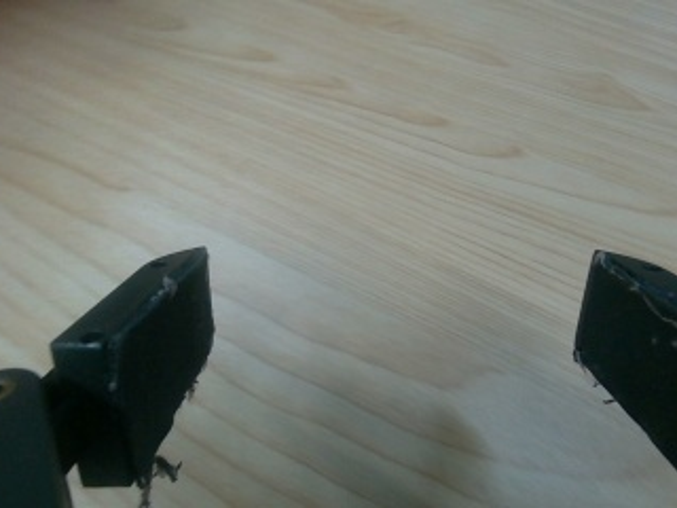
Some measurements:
<question>What distance separates the surface at (125, 153) from the camera?
[1] 300 millimeters
[2] 174 millimeters</question>
<answer>[2] 174 millimeters</answer>
<question>What distance is the surface at (428, 479) from the camera at?
[1] 238 millimeters
[2] 59 millimeters
[3] 479 millimeters
[4] 118 millimeters</question>
<answer>[4] 118 millimeters</answer>
<question>Which object lies further away from the lens, the surface at (328, 242) or the surface at (189, 451)?
[1] the surface at (328, 242)
[2] the surface at (189, 451)</question>
<answer>[1] the surface at (328, 242)</answer>
